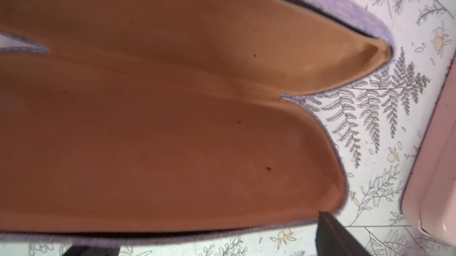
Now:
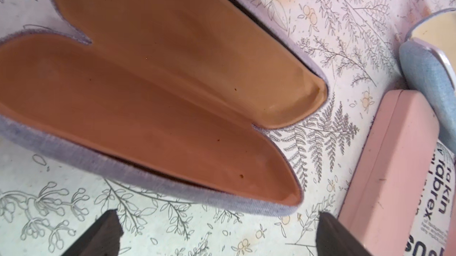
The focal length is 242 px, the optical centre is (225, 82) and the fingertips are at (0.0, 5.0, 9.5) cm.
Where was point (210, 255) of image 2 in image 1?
[246, 249]
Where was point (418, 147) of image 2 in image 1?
out of view
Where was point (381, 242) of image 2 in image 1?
out of view
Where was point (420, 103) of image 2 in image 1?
out of view
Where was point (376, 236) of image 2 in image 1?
out of view
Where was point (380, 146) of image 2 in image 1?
out of view
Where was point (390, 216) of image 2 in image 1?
out of view
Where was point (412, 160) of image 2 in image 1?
out of view
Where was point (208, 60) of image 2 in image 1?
[209, 29]
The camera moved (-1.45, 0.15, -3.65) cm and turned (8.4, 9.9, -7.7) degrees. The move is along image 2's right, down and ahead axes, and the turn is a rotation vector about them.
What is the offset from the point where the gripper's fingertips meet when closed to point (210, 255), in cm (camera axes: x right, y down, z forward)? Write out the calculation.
Same point in image 1: (246, 249)
Lens distortion: small
With the camera's turn undone = (246, 249) rotated by (-8.4, -9.9, 7.7) degrees = (176, 308)
Disparity in y = 308 − 255 = 53 px
Pixels from centre = 308 − 82 = 226 px
Depth = (focal length × move down − pixels from centre × move ahead) / disparity = (242 × 0.15 − 226 × (-3.65)) / 53 = (36.3 − (-824.9)) / 53 = 861.2 / 53 = 16.2 cm
Right of the camera ≈ -1.0 cm
Down from the camera ≈ 10.9 cm
From the fingertips = (right, down, depth) − fingertips = (-1.0, 10.9, 16.2) − (0.0, 5.0, 9.5) = (-1.0, 5.9, 6.7) cm
Between the fingers? no
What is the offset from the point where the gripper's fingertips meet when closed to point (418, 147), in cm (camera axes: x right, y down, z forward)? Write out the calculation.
Same point in image 1: out of view, so can't triangulate
Estimated depth ≈ 24.1 cm
Right of the camera ≈ 19.3 cm
Down from the camera ≈ 6.1 cm
From the fingertips = (right, down, depth) − fingertips = (19.3, 6.1, 24.1) − (0.0, 5.0, 9.5) = (19.3, 1.1, 14.6) cm
Between the fingers? no
